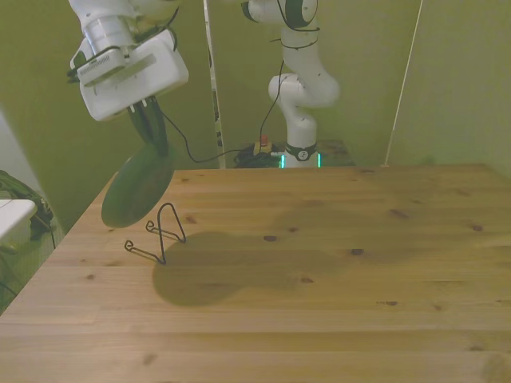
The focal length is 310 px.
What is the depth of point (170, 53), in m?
0.48
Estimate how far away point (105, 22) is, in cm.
47.3
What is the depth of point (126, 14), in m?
0.49
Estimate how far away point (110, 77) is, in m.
0.52
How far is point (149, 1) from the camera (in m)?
0.50
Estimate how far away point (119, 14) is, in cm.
48.5
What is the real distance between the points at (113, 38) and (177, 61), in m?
0.10
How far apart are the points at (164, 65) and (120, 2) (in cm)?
12.5
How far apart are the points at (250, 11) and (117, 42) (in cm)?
47.5
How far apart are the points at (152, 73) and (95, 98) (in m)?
0.13
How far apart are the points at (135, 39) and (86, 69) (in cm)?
10.1
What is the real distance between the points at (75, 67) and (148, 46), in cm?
14.1
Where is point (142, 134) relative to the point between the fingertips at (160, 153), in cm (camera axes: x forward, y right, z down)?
-1.3, -2.8, -3.2
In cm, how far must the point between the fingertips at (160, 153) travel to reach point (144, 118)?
6.6
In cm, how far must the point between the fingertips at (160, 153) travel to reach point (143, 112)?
7.5
